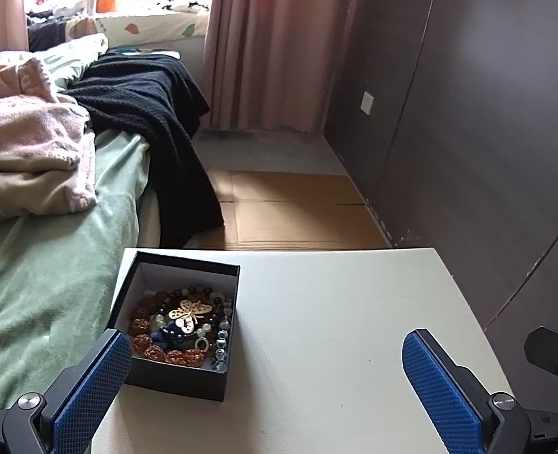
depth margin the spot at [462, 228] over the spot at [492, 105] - 5 inches
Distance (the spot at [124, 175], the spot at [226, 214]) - 26 inches
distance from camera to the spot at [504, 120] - 25 inches
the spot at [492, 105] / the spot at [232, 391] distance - 34 inches
